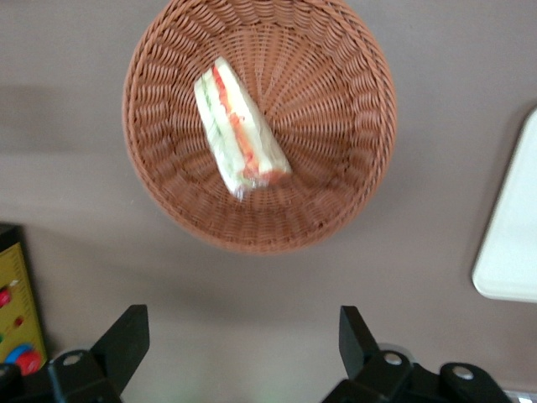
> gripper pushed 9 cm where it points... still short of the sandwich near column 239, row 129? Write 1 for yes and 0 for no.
1
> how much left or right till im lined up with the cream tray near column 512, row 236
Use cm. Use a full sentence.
Lining my fingers up with the cream tray near column 512, row 236 takes a sideways move of 32.9 cm right.
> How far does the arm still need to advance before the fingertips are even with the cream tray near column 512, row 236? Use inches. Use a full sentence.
Projected onto the approach axis, the distance from the fingertips to the cream tray near column 512, row 236 comes to 10.1 in.
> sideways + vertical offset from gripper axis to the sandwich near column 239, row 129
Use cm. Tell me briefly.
The gripper should go 1.6 cm left and 9.9 cm up.
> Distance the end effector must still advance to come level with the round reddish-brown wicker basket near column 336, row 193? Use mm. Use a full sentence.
Projected onto the approach axis, the distance from the fingertips to the round reddish-brown wicker basket near column 336, row 193 comes to 235 mm.
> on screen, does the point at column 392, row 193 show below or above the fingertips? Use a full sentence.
In the 2D image, the point at column 392, row 193 is above the fingertips.
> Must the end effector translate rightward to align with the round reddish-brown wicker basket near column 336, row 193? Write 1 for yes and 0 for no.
1
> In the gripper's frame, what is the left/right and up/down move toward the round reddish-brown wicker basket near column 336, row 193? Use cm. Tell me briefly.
You'd move 9.2 cm right and 2.9 cm up.
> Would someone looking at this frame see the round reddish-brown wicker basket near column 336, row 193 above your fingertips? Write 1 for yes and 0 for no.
1.
